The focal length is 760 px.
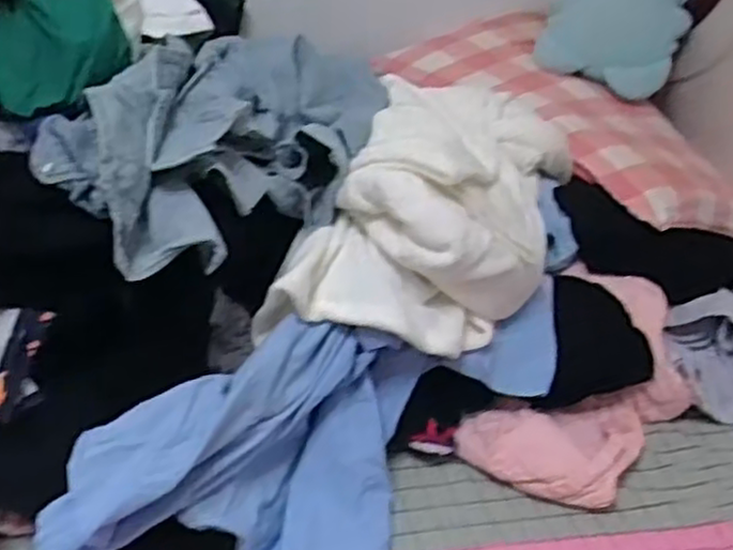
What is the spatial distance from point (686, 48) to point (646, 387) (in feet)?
2.691

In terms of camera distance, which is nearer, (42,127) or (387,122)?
(42,127)

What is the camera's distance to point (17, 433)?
0.798m

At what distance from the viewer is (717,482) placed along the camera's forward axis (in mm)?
955

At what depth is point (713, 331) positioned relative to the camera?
1102mm

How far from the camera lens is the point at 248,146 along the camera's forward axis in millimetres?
852

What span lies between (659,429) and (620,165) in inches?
15.70

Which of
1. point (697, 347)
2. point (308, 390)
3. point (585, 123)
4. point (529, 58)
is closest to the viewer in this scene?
point (308, 390)

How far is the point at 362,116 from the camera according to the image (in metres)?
1.007

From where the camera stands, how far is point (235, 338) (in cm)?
86.1

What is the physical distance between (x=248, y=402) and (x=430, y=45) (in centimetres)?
101.5

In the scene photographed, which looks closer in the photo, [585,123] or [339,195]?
[339,195]

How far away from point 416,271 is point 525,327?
19.5 centimetres

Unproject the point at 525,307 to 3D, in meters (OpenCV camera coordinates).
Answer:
(0.201, 0.041, 0.968)

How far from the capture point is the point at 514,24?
1.546 meters

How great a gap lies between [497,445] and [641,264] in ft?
1.318

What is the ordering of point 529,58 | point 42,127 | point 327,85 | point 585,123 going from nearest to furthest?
point 42,127
point 327,85
point 585,123
point 529,58

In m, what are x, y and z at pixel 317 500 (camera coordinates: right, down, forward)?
(-0.054, 0.244, 0.825)

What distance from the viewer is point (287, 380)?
0.792 metres

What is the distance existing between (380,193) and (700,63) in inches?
38.21

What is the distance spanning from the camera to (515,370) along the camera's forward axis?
0.911 metres

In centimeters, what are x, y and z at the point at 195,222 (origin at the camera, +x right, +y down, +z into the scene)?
(-16.6, -5.1, 73.2)
